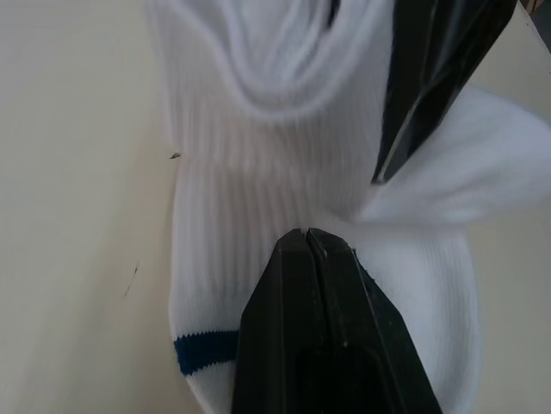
**Question:** Need depth of point (x=226, y=351) from the camera. Roughly is fine.
**Answer:** Point (x=226, y=351) appears at a camera distance of 77 millimetres.

**Question:** If I'm looking through this camera, how far away is point (x=214, y=188)? Roughly is fine.
**Answer:** Measured from the camera, point (x=214, y=188) is 98 millimetres away.

**Question:** Give me the range from the camera to point (x=318, y=216). Roughly is fine.
**Answer:** The camera is separated from point (x=318, y=216) by 95 millimetres.

**Question:** What's the camera's distance to point (x=212, y=228)? Roughly is fine.
**Answer:** Point (x=212, y=228) is at a depth of 97 millimetres.

**Question:** Point (x=315, y=326) or point (x=223, y=196), farther from camera?
**Answer:** Of point (x=315, y=326) and point (x=223, y=196), the more distant from the viewpoint is point (x=223, y=196).

**Question:** Where along the depth axis is point (x=232, y=244), counting from the camera? Roughly is fine.
**Answer:** Seen from the camera, point (x=232, y=244) lies at a depth of 94 millimetres.

